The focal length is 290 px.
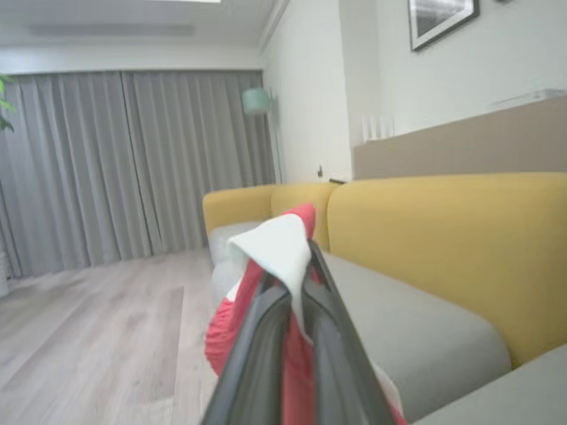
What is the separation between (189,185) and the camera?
341.7 cm

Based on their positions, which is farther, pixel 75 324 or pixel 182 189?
pixel 182 189

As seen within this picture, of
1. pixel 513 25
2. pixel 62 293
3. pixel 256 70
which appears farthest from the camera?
pixel 256 70

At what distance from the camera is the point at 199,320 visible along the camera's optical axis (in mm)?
1566

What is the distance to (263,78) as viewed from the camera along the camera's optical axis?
3.581 m

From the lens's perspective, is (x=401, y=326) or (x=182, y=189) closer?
(x=401, y=326)

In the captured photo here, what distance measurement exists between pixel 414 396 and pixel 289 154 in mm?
2695

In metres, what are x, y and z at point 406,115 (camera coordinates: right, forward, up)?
(0.740, 1.721, 0.583)

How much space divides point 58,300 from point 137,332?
1135 mm

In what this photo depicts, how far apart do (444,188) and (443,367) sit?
1.755 ft

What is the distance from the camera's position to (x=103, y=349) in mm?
1381

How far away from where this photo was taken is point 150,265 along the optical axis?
114.65 inches

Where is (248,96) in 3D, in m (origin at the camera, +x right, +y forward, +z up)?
(-0.354, 3.022, 1.189)

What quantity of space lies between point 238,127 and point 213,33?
3.246 feet

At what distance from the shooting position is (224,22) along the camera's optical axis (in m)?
2.966

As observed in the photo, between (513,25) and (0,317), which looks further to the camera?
(0,317)

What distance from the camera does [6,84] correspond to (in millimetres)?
2845

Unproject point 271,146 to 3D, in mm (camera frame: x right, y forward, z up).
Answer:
(-144, 3680, 833)

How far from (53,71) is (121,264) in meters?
2.042

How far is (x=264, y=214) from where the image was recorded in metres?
2.717

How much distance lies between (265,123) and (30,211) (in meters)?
2.690

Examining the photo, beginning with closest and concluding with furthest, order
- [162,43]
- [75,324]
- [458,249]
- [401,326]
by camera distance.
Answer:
[401,326] → [458,249] → [75,324] → [162,43]

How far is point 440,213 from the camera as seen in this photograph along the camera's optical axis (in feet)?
2.794
